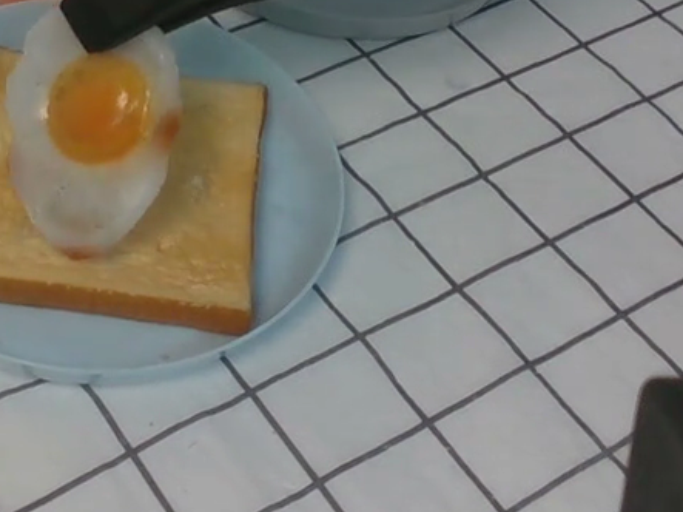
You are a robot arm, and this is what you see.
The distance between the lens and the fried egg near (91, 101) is 473 millimetres.
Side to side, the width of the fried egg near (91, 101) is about 55 millimetres.
